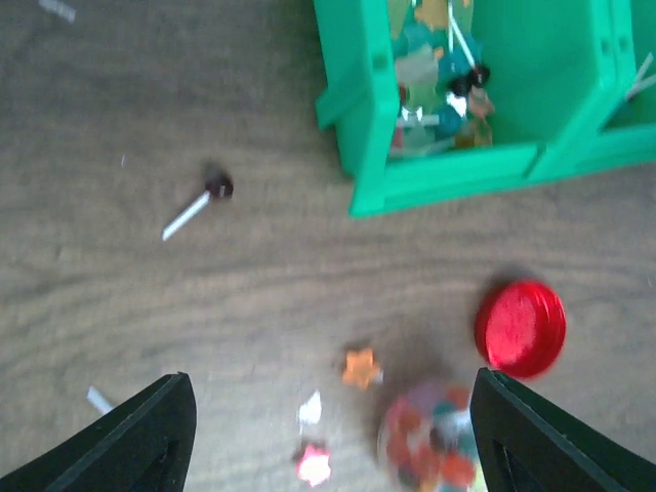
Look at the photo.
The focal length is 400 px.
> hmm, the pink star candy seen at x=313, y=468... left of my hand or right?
left
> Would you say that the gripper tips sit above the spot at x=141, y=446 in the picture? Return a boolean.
True
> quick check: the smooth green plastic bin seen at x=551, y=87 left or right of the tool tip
right
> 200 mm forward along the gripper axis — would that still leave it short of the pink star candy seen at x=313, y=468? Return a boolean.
False
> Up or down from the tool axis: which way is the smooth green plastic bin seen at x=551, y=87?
up
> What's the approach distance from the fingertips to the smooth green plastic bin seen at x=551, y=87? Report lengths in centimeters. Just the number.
14.4
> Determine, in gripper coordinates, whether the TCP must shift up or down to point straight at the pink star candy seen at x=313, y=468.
down
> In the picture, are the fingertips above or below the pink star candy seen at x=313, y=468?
Above
